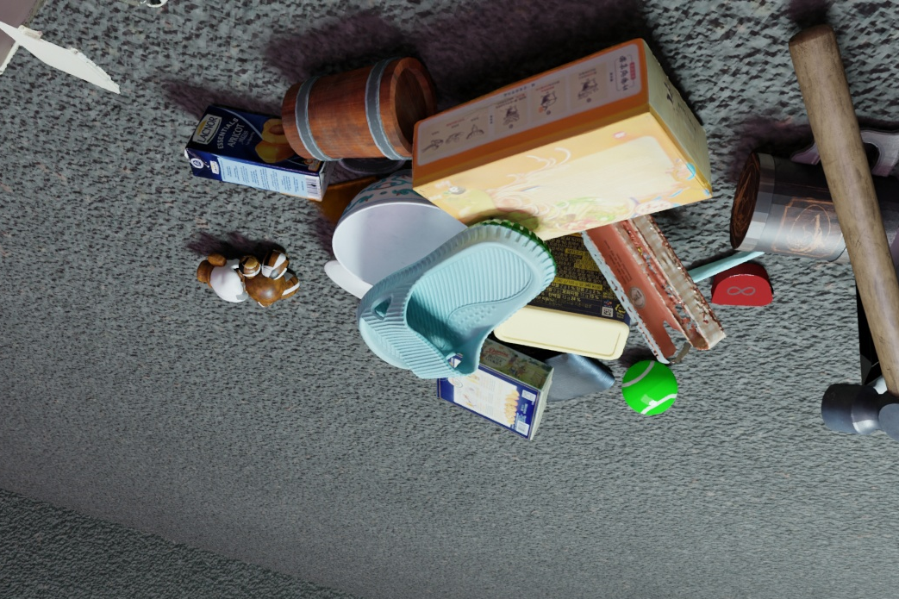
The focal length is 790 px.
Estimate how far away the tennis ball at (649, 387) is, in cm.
94.9
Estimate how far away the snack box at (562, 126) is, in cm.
63.3
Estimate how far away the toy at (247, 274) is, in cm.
95.6
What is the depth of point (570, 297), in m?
0.751
